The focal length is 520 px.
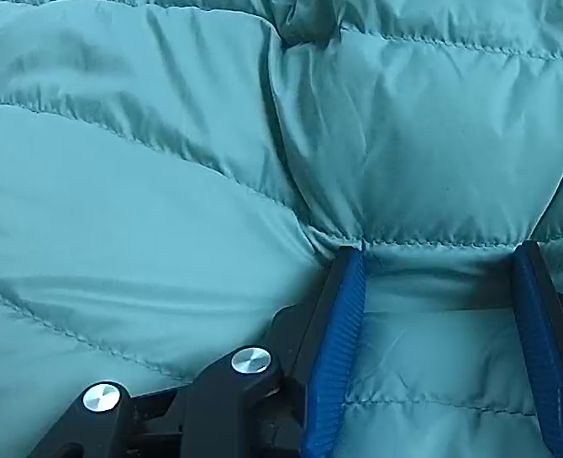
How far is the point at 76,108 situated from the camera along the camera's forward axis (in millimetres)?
125

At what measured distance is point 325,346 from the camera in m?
0.087

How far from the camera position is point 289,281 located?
0.377ft

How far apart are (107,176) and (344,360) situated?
6.7 centimetres

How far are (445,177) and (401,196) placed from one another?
0.011 meters

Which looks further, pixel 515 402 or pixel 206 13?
pixel 206 13

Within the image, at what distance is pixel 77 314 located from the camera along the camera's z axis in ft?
0.332

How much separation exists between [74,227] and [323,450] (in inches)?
2.72

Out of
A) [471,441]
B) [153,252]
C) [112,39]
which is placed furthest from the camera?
[112,39]

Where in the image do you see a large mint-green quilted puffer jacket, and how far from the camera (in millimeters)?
[433, 110], 111 millimeters

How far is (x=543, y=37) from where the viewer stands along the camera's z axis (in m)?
0.111

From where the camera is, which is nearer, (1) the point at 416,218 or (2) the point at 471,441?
(2) the point at 471,441

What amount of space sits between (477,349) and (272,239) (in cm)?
5.1

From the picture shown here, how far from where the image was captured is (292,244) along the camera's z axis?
119 millimetres

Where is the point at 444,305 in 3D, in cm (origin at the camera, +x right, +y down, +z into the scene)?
(3.5, 1.8, 11.1)

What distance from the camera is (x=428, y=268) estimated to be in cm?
11.2

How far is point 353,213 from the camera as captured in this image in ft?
0.386

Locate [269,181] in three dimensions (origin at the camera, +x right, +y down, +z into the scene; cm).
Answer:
(-0.3, -1.1, 12.4)
